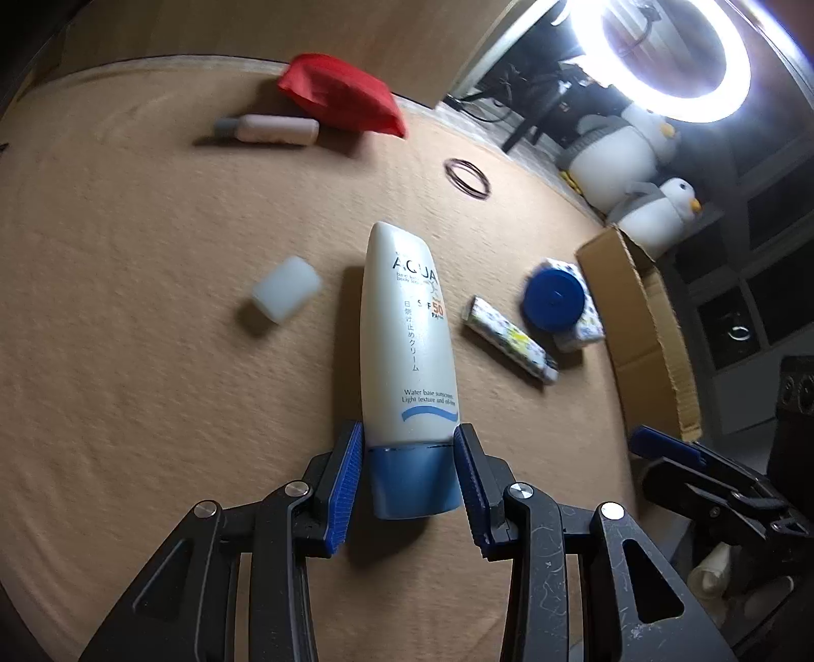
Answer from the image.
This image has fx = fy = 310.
Moving sideways, through which edge could the cardboard box at (645, 341) leave the frame only after the longer trip: right or left?
left
Could the robot's hand more easily wrap fully around the small white cap at (292, 283) than around the sunscreen tube at (411, 417)?
yes
With the small white cap at (292, 283) in the right hand and the sunscreen tube at (411, 417) in the left, each pinched across its width, which hand has the smaller gap between its fingers, right arm or left arm?
right arm
